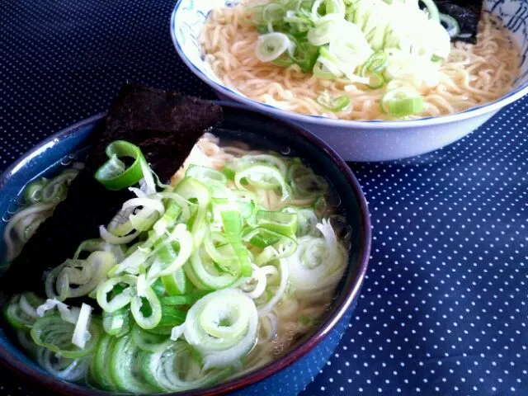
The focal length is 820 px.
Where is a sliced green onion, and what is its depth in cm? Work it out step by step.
Pixel: (179, 370)
Edges: (142, 365), (232, 373)
Span in pixels = sqrt((232 - 142)**2 + (373 - 365)**2) = 90 px
Actual span ~ 3.3 cm
Depth = focal length * actual span / span in pixels = 820 * 3.3 / 90 = 30.1 cm
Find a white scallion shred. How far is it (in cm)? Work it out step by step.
Pixel: (82, 327)
Edges: (79, 347), (87, 304)
Span in pixels = sqrt((87 - 79)**2 + (347 - 304)**2) = 44 px
Actual span ~ 1.6 cm
Depth = focal length * actual span / span in pixels = 820 * 1.6 / 44 = 29.8 cm
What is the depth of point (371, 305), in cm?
36.5
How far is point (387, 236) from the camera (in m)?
0.396
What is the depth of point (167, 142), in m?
0.354
